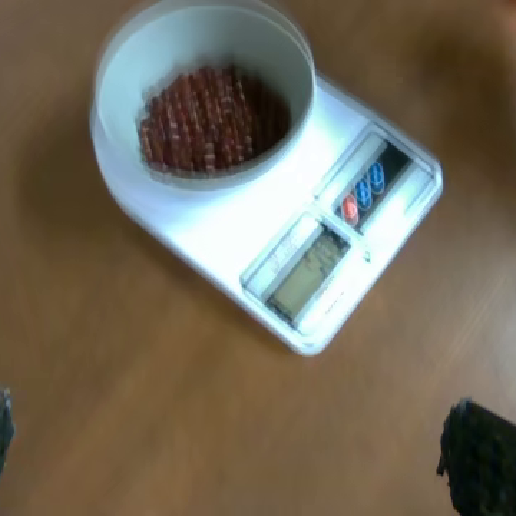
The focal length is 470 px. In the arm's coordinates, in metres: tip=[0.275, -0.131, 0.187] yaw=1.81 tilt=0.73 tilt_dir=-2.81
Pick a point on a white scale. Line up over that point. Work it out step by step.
White scale: pixel (264, 235)
Spot straight below the gripper: (259, 401)
Offset right in the picture ≈ 0.004 m
Offset up in the picture ≈ 0.102 m
Picture right, in the arm's axes = (cos(yaw), sin(yaw)) = (cos(1.81), sin(1.81)) = (-0.237, 0.972)
Picture up, in the arm's axes = (-sin(yaw), cos(yaw)) = (-0.972, -0.237)
Move = offset right × picture right + offset up × picture up = 0.004 × (-0.237, 0.972) + 0.102 × (-0.972, -0.237) = (-0.100, -0.020) m
Goal = tip + move = (0.275, -0.131) + (-0.100, -0.020) = (0.175, -0.151) m
Length of the move = √((-0.100)² + (-0.020)²) = 0.102 m
Lined up to begin with (within 0.02 m)? 0.102 ≥ 0.02, so no
